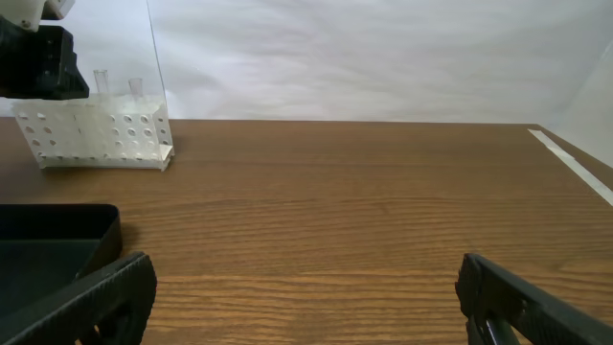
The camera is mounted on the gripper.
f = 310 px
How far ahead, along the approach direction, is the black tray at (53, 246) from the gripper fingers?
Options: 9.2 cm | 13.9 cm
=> 13.9 cm
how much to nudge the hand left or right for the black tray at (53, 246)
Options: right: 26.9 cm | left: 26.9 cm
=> left: 26.9 cm
